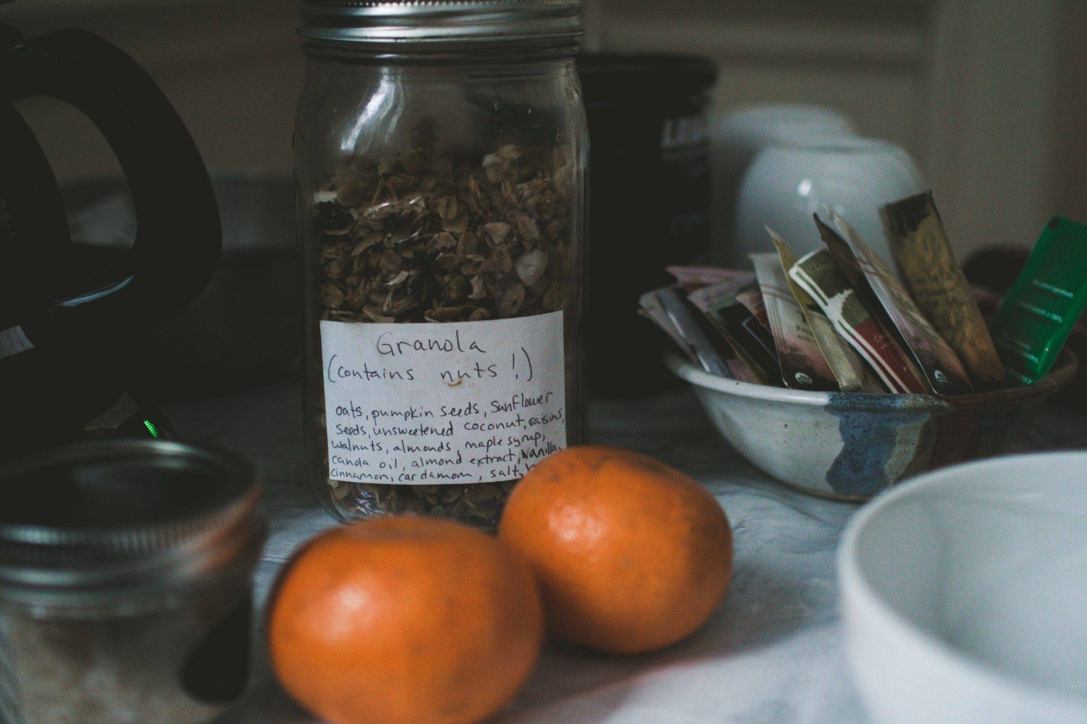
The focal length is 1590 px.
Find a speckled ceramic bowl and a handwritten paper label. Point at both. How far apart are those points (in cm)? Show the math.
Speckled ceramic bowl: at (864, 428), depth ≈ 56.5 cm
Handwritten paper label: at (442, 399), depth ≈ 55.5 cm
Gap across the image ≈ 15.0 cm
Depth gap = 56.5 − 55.5 = 1.0 cm
Total distance = √(gap across the image² + depth gap²) = √(15.0² + 1.0²) = 15.0 cm
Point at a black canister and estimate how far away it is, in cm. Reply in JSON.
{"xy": [643, 203], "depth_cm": 70.7}
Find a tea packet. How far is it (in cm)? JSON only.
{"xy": [940, 285], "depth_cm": 59.4}
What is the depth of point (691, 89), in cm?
71.1
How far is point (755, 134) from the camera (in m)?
0.80
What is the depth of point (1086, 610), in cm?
48.9
